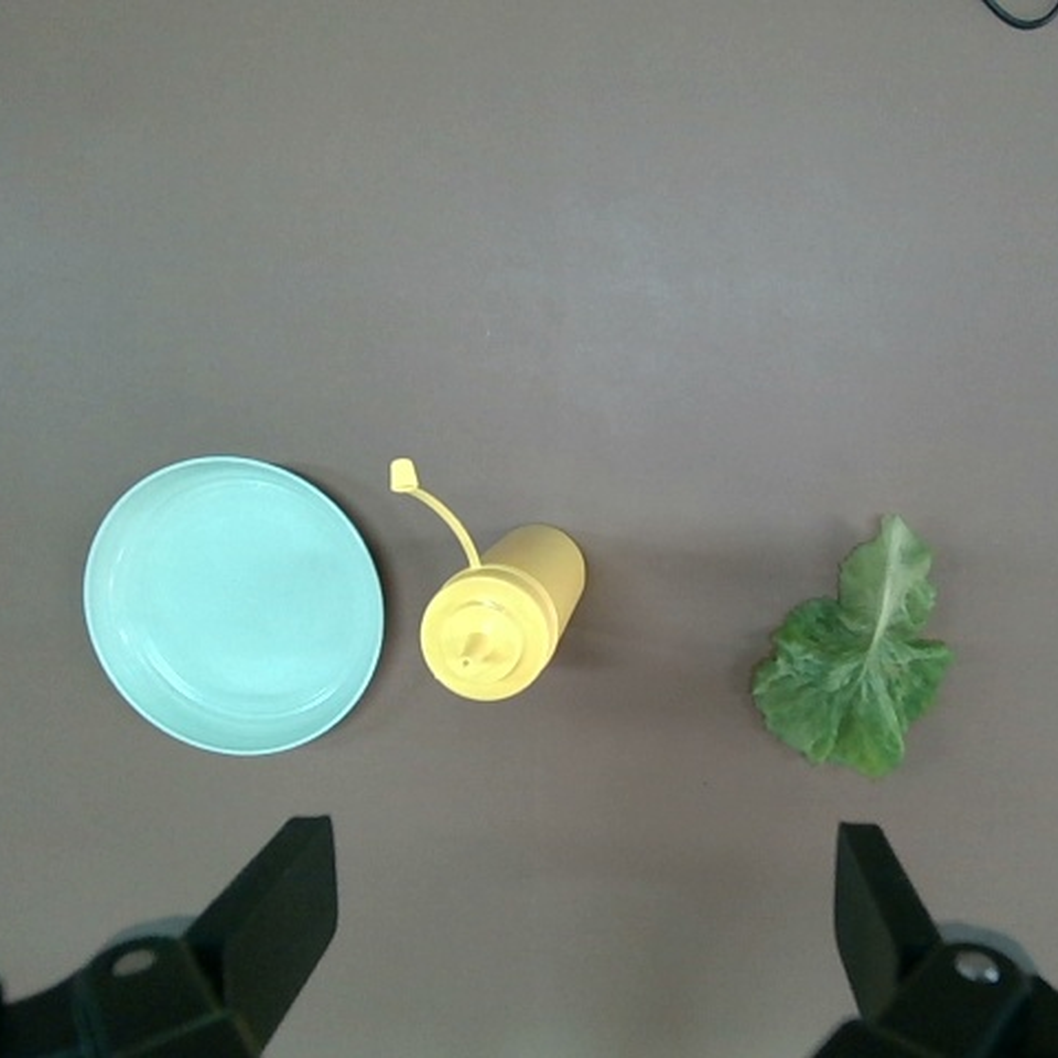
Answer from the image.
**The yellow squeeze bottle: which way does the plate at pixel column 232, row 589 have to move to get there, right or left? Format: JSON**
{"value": "right"}

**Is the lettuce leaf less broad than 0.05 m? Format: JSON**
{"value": false}

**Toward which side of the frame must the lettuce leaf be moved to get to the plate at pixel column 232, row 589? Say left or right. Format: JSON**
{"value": "left"}

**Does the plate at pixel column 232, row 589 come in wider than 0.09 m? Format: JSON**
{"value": true}

